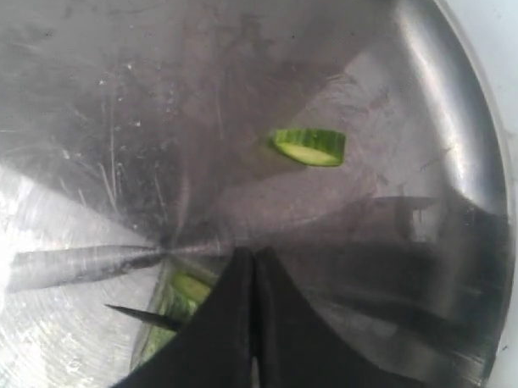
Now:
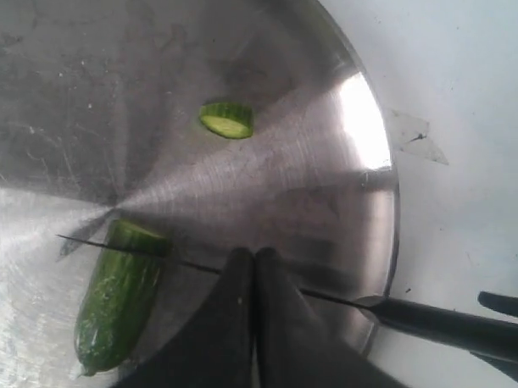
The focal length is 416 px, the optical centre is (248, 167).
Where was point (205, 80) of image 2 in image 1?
[282, 90]
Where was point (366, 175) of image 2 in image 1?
[473, 214]
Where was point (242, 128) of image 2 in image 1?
[330, 158]
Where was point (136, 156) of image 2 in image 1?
[194, 187]
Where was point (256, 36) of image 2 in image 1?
[348, 31]
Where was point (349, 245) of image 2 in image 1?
[445, 297]
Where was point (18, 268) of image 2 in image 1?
[49, 326]
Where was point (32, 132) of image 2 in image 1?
[67, 157]
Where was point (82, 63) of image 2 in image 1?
[129, 66]
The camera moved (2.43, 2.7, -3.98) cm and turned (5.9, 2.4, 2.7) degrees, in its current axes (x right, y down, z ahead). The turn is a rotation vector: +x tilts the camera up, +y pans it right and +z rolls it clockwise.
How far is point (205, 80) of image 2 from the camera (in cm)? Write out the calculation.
In image 1: (282, 90)
Lens distortion: small
Corrected for the turn = (282, 90) rotated by (-5.9, -2.4, -2.7) degrees = (262, 133)
Parallax in x = 262 - 205 = 57 px
Pixels from centre = 262 - 248 = 14 px
Depth = (focal length · move right - pixels from centre · move ahead) / parallax = (416 · 2.43 - 14 · (-3.98)) / 57 = (1010.88 - (-55.72)) / 57 = 1066.6 / 57 = 18.7 cm
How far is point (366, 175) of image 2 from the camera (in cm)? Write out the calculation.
In image 1: (473, 214)
Lens distortion: small
Corrected for the turn = (473, 214) rotated by (-5.9, -2.4, -2.7) degrees = (457, 246)
Parallax in x = 457 - 366 = 91 px
Pixels from centre = 457 - 248 = 209 px
Depth = (focal length · move right - pixels from centre · move ahead) / parallax = (416 · 2.43 - 209 · (-3.98)) / 91 = (1010.88 - (-831.82)) / 91 = 1842.7 / 91 = 20.2 cm
